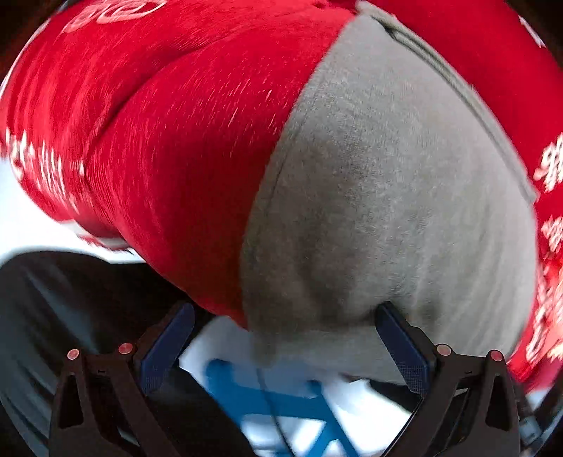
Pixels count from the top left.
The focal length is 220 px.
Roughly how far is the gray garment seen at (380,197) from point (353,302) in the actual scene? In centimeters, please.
It's about 5.1 cm.
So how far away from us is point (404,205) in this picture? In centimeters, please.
About 8.7 cm from the camera.
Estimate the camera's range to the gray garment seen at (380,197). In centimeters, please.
Looks like 8.6 cm.
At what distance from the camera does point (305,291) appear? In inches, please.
3.9 in.
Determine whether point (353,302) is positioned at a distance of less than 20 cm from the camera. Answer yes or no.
Yes
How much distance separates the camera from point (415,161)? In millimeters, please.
Its depth is about 83 mm.
